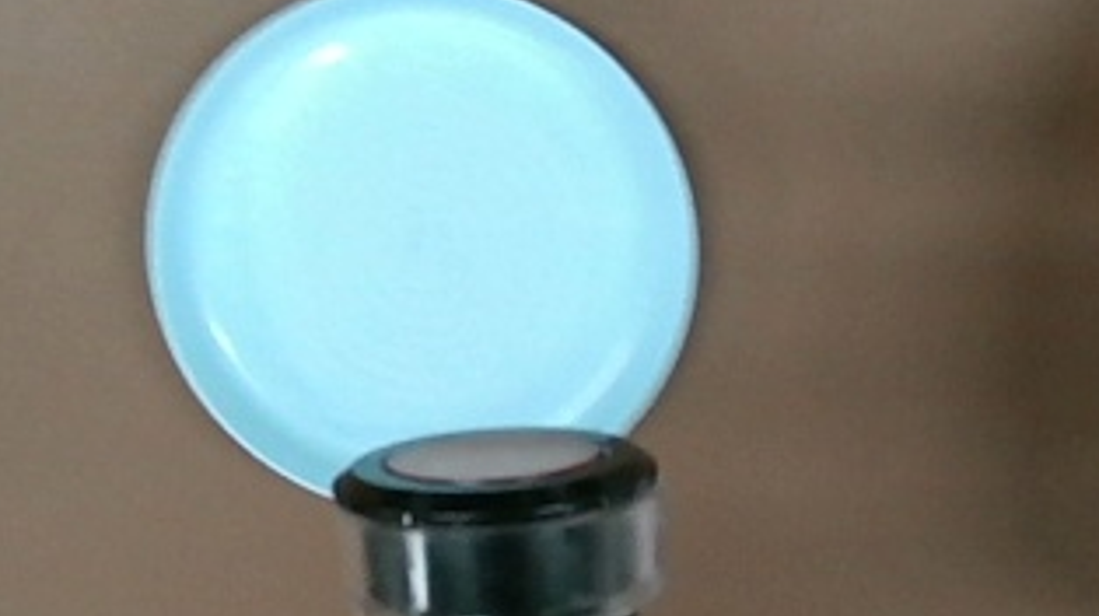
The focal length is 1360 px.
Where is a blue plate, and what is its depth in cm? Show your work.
Location: (421, 225)
Endpoints: (152, 276), (680, 169)
Apparent size = √((680 − 152)² + (276 − 169)²) = 539 px
Actual size ≈ 18.4 cm
Depth = focal length × actual size ÷ apparent size = 1360 × 18.4 ÷ 539 = 46.4 cm
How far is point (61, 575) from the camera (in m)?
0.50
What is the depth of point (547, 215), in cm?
47.4
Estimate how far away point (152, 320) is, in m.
0.48
